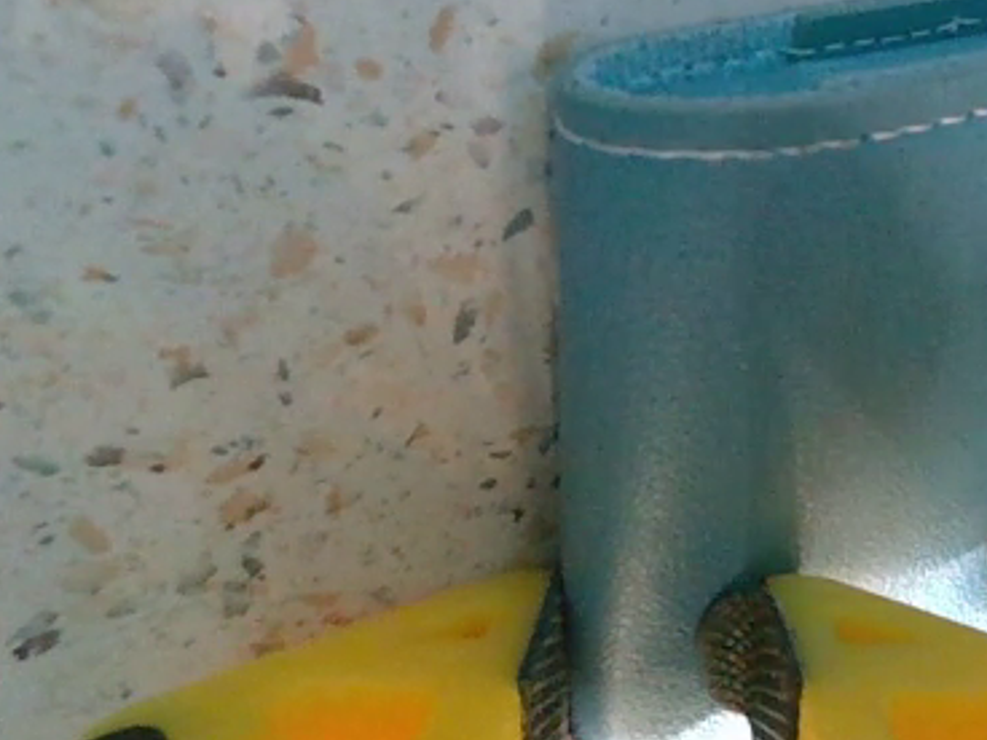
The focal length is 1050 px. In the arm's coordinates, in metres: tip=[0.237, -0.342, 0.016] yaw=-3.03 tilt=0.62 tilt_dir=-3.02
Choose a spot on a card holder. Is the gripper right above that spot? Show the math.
Card holder: pixel (913, 272)
Where the gripper would land: (660, 623)
Gap right in the image ≈ 0.015 m
Gap up in the image ≈ 0.036 m
Image right, in the arm's axes = (cos(yaw), sin(yaw)) = (cos(-3.03), sin(-3.03)) = (-0.994, -0.111)
Image up, in the arm's axes = (-sin(yaw), cos(yaw)) = (0.111, -0.994)
Move = gap right * image right + gap up * image up = 0.015 * (-0.994, -0.111) + 0.036 * (0.111, -0.994) = (-0.011, -0.037) m
Goal = tip + move = (0.237, -0.342) + (-0.011, -0.037) = (0.226, -0.379) m
Length of the move = sqrt((-0.011)^2 + (-0.037)^2) = 0.039 m
Lined up (within 0.02 m)? 0.039 >= 0.02, so no
